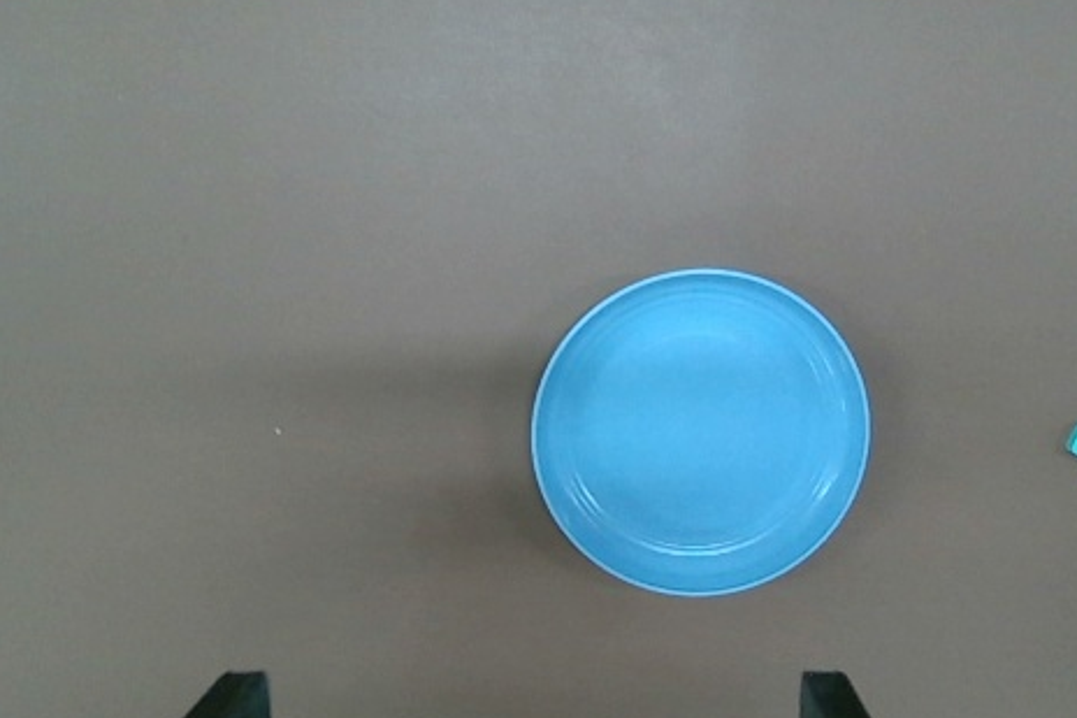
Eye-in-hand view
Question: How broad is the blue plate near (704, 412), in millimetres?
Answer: 196 millimetres

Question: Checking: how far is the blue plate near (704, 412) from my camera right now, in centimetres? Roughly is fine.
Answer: 54 centimetres

